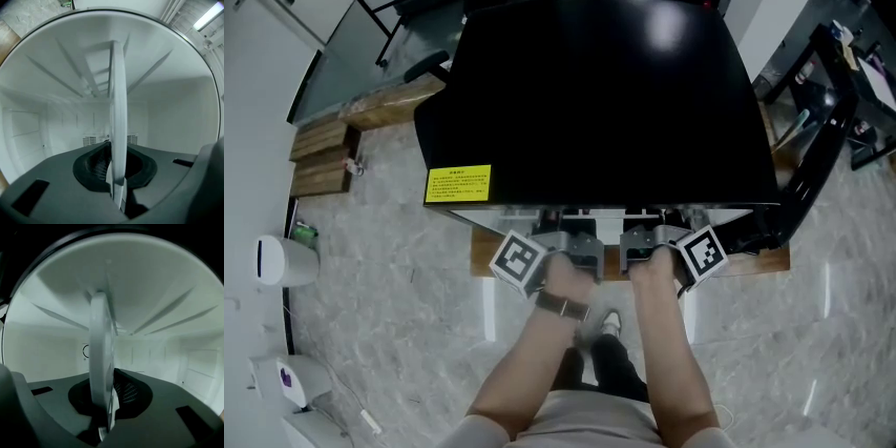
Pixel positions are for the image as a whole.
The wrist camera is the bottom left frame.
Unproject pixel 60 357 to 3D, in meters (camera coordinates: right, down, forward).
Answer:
(-0.213, 0.090, 0.224)

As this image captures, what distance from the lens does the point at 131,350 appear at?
214 mm

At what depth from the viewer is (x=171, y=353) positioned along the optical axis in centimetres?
18.8

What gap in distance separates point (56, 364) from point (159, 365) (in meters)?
0.406

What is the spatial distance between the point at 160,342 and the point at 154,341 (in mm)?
25

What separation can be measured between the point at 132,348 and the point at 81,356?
179mm

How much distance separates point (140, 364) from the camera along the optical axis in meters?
0.202

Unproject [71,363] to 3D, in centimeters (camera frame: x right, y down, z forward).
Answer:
(-15.5, 10.7, 22.0)

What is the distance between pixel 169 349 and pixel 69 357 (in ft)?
1.232

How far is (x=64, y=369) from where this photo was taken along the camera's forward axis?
0.220 meters

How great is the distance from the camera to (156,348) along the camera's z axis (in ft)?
0.663

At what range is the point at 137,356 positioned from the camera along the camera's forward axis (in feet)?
0.683

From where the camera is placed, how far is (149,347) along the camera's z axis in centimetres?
20.6

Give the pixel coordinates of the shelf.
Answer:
[101,355]

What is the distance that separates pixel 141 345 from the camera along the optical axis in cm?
21.1
